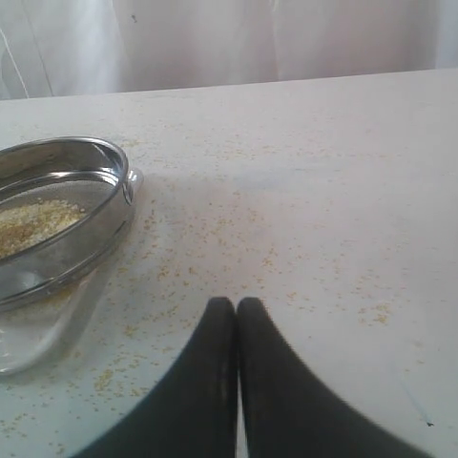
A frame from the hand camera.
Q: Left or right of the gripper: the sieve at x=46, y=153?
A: Left.
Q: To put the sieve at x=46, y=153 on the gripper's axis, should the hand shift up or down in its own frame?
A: Down.
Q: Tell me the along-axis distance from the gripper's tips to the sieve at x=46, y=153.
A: 39.3cm.
